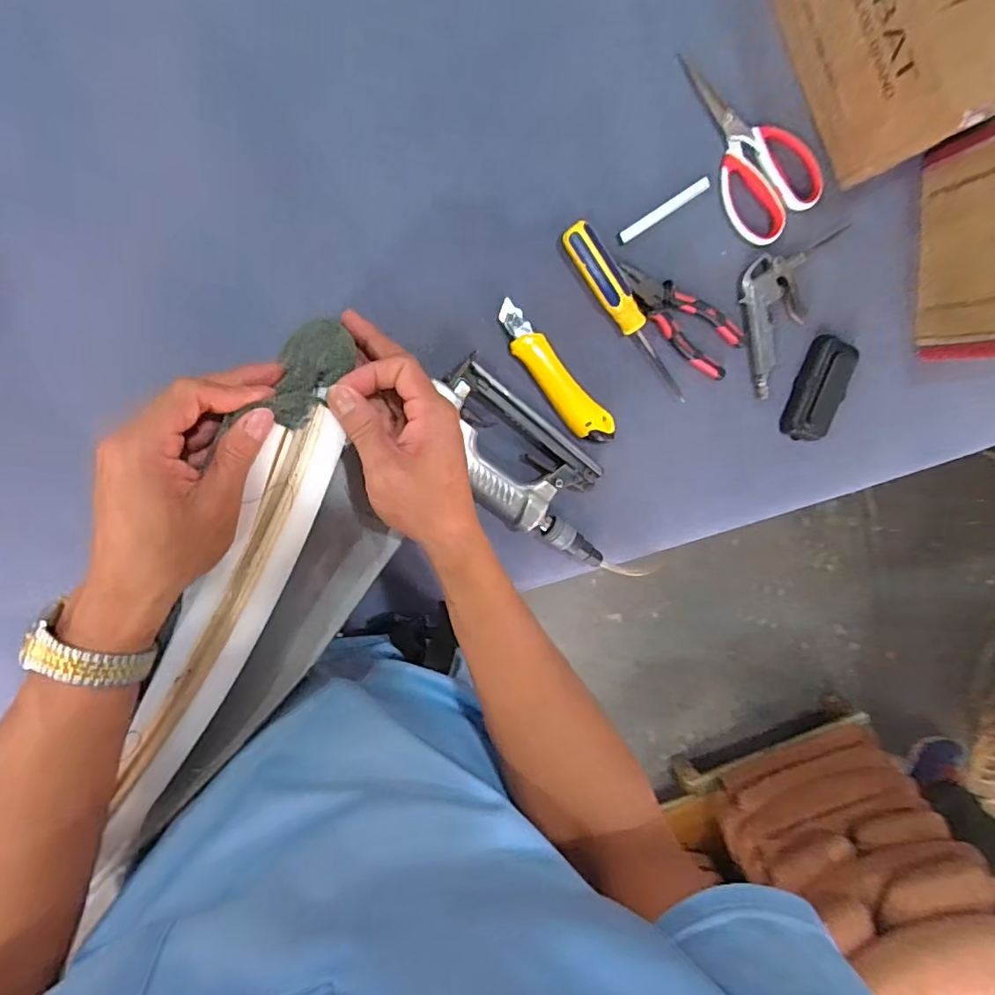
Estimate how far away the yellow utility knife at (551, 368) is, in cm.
52.8
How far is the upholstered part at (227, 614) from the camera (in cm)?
34.8
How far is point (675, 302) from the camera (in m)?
0.528
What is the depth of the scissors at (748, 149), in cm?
51.6
